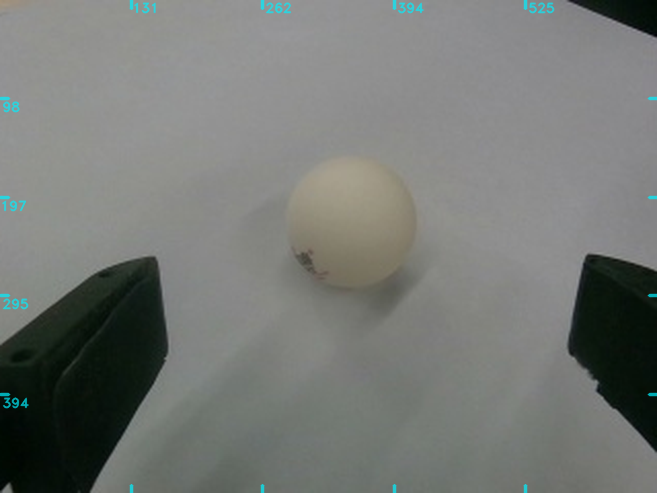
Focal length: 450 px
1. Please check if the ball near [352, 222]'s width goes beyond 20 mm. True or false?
True
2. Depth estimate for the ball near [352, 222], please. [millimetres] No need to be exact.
122 mm
